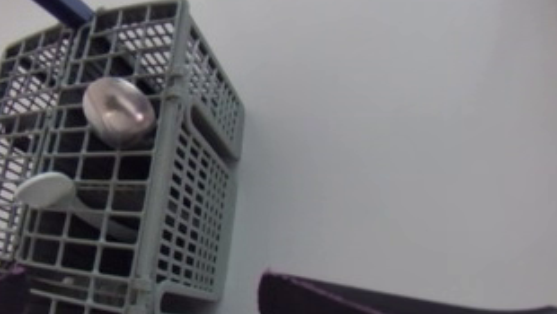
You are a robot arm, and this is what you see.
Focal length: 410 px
Question: Now find how far point (344, 83) is from the spoon @ (49, 191).
Answer: Close to 223 mm.

Question: Estimate the distance between the camera and the spoon @ (49, 191).
Answer: The depth is 162 mm.

Question: Find the depth of point (293, 78).
Answer: It's about 316 mm away.

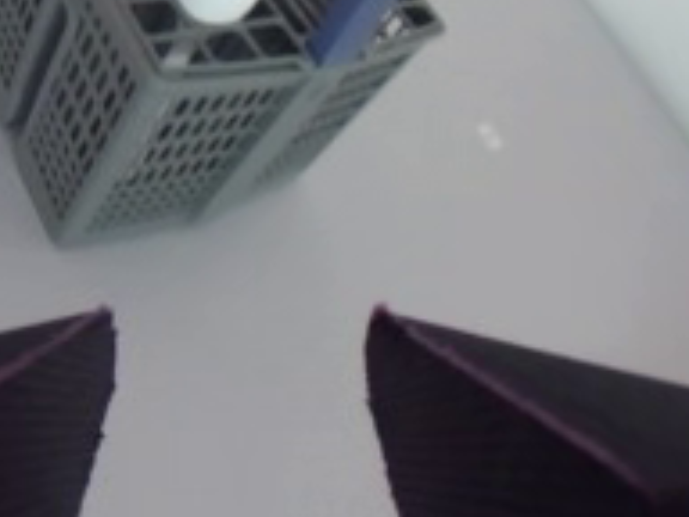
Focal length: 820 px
Question: Now find how far point (159, 324) is from point (683, 350).
Answer: Close to 365 mm.

Question: Estimate the distance between the camera and point (540, 493).
Answer: The depth is 74 mm.

Question: Find the depth of point (159, 324).
Answer: It's about 332 mm away.

